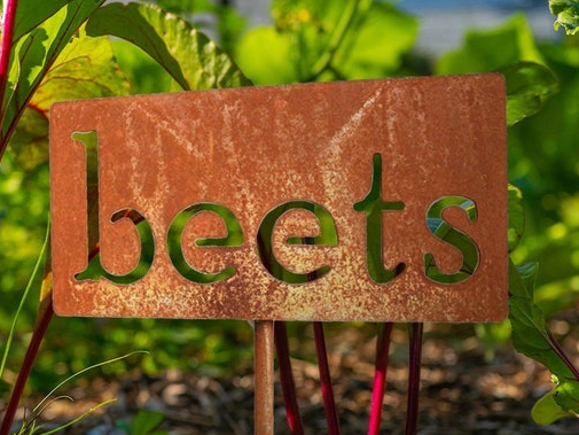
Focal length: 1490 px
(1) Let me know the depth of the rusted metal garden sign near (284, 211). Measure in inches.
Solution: 23.8 inches
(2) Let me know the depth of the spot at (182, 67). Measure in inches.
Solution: 26.1 inches
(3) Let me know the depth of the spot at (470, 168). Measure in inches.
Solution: 22.3 inches
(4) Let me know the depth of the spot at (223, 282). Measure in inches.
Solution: 23.2 inches
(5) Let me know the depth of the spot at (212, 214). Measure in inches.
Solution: 23.3 inches
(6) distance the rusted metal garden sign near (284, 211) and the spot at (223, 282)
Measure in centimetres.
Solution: 4.1 centimetres
